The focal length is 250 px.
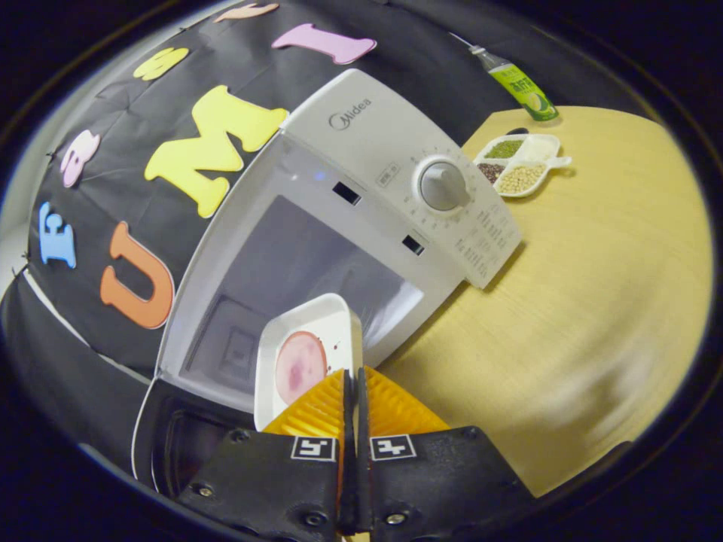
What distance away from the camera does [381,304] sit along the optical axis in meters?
0.299

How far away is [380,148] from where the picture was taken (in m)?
0.140

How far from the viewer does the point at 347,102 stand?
12.0 cm

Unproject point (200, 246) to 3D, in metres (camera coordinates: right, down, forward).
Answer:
(-0.132, -0.024, 0.166)

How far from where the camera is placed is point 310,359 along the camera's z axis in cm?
19.6

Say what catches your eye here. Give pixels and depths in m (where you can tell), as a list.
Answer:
- green bottle [518, 85]
- control knob [443, 185]: 0.156 m
- white tray [306, 354]: 0.205 m

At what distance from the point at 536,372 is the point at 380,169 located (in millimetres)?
215

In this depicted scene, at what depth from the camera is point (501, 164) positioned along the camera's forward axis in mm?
290

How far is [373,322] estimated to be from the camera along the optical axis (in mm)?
283

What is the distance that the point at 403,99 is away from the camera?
12.6 cm

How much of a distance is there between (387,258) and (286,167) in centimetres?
12.4

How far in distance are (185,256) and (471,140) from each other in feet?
2.572

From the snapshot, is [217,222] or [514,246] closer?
[217,222]

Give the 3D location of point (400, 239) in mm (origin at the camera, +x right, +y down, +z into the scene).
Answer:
(35, -32, 211)

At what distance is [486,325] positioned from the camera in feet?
0.695

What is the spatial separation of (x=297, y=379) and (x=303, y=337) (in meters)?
0.047

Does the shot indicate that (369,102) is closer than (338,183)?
Yes

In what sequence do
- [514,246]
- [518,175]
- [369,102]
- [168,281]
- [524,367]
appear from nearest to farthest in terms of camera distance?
[369,102]
[524,367]
[514,246]
[518,175]
[168,281]
